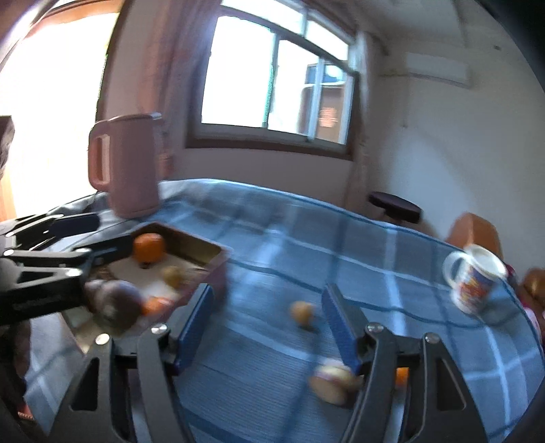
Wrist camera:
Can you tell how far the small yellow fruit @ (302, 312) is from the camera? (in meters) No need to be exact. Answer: approximately 0.21m
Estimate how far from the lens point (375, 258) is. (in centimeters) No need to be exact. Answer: approximately 34cm
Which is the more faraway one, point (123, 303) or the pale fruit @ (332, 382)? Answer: point (123, 303)
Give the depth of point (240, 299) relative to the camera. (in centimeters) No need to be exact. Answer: approximately 24cm
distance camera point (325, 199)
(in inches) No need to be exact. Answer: approximately 85in
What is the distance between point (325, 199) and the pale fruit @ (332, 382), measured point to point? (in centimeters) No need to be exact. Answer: approximately 216cm
